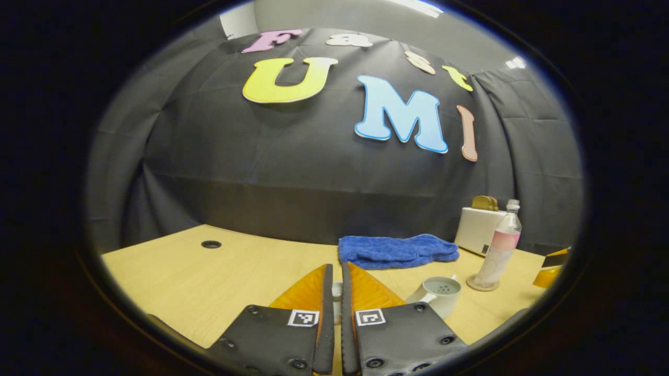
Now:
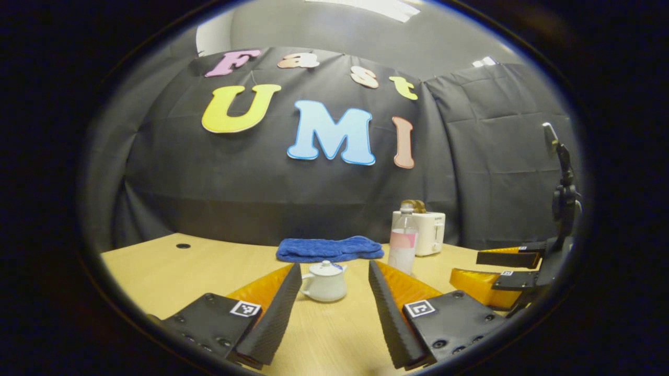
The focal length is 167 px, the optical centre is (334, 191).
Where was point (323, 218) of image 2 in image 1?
[392, 212]
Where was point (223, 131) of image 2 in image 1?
[272, 101]
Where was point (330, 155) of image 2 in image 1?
[404, 138]
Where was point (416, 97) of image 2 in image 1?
[471, 88]
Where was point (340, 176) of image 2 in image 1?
[412, 163]
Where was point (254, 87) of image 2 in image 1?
[305, 60]
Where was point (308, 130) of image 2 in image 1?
[376, 107]
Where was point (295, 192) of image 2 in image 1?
[362, 179]
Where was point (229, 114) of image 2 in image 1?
[278, 83]
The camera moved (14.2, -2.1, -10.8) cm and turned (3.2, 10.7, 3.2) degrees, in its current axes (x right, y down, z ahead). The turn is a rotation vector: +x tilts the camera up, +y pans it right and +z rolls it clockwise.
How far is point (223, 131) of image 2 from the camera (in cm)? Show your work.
Same point in image 1: (272, 101)
Lens distortion: too large to triangulate
Depth by eye ~ 53.4 cm
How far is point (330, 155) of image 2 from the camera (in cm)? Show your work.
Same point in image 1: (404, 138)
Lens distortion: too large to triangulate
Depth by eye ~ 67.4 cm
